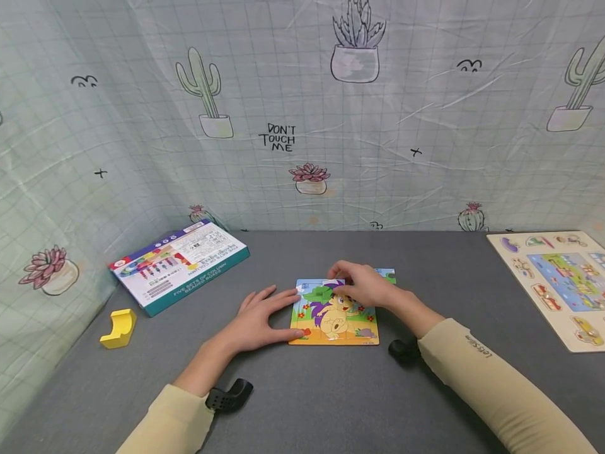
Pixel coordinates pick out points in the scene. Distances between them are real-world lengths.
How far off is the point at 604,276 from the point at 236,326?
686 millimetres

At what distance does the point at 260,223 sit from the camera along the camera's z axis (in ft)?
2.412

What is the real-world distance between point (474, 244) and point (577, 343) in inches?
10.47

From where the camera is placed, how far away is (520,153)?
53.3cm

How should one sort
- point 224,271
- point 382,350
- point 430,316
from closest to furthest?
point 430,316, point 382,350, point 224,271

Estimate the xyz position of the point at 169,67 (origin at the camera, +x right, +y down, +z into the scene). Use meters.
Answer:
(-0.219, -0.292, 0.514)

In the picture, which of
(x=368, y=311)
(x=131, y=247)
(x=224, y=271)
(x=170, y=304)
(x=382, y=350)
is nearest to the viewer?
(x=382, y=350)

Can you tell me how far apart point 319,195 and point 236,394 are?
16.82 inches

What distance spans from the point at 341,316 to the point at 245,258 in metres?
0.263

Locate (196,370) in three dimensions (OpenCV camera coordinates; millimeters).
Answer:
(-141, 213, 410)

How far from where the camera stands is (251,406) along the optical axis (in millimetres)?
416

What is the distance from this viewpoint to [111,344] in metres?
0.509

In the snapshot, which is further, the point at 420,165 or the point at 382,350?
the point at 420,165

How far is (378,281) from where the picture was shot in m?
0.463

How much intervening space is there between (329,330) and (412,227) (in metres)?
0.348

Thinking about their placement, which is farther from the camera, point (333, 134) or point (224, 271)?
point (224, 271)

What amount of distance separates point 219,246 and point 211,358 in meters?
0.287

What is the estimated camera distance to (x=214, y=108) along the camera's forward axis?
0.552 metres

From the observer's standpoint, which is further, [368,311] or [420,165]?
[420,165]

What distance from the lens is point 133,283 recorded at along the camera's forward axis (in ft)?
1.922

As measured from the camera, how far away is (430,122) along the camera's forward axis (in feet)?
1.718

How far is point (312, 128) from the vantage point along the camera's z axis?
55.0 cm

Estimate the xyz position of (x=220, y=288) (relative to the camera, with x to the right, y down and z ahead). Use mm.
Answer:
(-160, 135, 601)
